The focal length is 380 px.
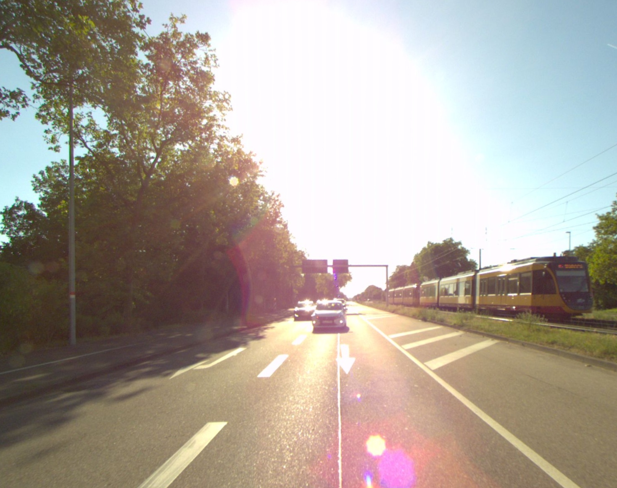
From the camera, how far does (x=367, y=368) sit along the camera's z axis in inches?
341

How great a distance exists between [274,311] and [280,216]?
11472mm

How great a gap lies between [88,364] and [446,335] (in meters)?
12.4

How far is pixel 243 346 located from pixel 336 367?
6.22 meters

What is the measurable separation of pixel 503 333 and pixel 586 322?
11320 millimetres

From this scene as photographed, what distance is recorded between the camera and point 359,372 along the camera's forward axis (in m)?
8.28

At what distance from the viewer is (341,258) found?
173 ft

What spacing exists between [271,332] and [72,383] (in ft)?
40.1

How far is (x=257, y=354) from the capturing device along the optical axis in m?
11.7

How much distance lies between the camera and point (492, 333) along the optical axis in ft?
43.9

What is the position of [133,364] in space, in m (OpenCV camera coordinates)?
(-4.47, 3.14, 9.93)

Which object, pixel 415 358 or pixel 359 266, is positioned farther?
pixel 359 266

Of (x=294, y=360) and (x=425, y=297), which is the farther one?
(x=425, y=297)

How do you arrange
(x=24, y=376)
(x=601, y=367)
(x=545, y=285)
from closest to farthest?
(x=601, y=367), (x=24, y=376), (x=545, y=285)

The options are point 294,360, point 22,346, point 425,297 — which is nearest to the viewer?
point 294,360

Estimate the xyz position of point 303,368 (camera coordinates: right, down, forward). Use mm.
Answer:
(-88, 3027, 8981)

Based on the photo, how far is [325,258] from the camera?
54.4 m

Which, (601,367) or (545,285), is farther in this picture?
(545,285)

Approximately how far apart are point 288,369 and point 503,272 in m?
21.5

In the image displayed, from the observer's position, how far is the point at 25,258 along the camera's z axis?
36604 mm

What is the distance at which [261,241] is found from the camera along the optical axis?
3391 cm

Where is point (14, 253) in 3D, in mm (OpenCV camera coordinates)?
(-27025, 1256, 38336)

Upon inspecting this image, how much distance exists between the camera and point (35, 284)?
12.5 meters
